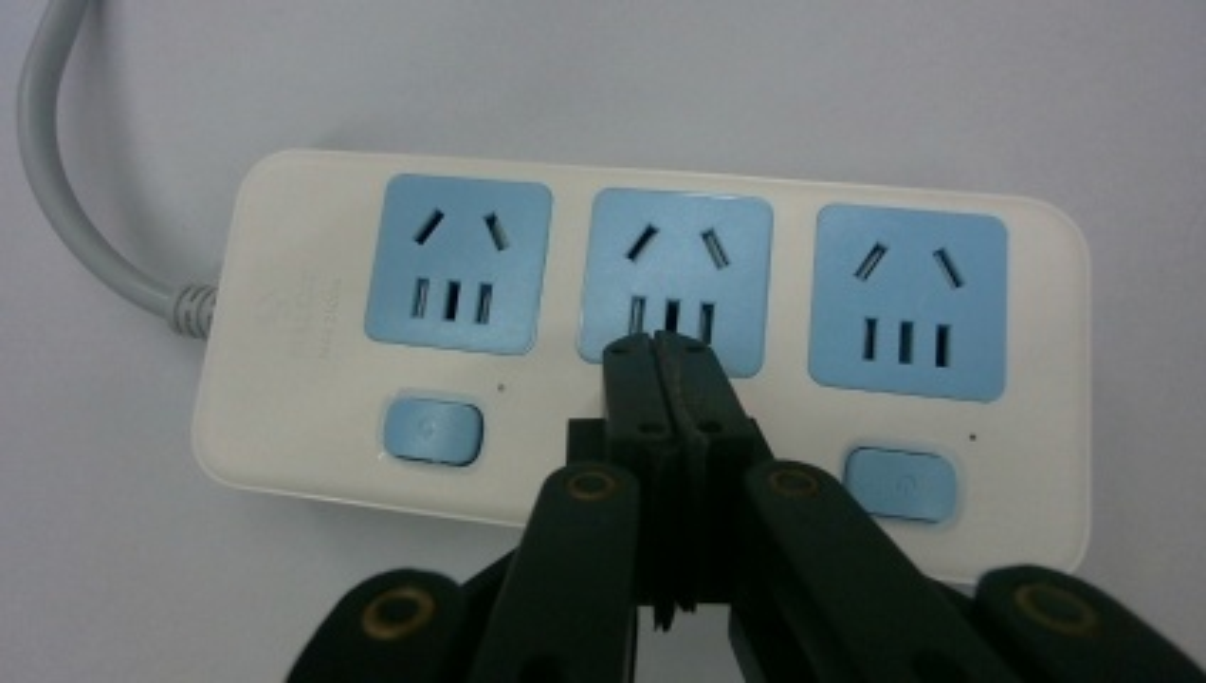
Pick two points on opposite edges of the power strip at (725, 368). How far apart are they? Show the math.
True size ~ 16.4 cm
Edge pixels: (213, 327), (1086, 397)
Apparent size = sqrt((1086 - 213)**2 + (397 - 327)**2) = 876 px
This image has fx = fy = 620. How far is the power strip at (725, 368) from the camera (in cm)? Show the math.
Depth = focal length * true size / apparent size = 620 * 16.4 / 876 = 11.6 cm
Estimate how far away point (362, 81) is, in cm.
16.3
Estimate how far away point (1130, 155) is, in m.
0.144
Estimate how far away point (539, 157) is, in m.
0.155
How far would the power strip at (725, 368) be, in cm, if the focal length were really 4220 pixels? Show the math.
Depth = focal length * true size / apparent size = 4220 * 16.4 / 876 = 79.0 cm
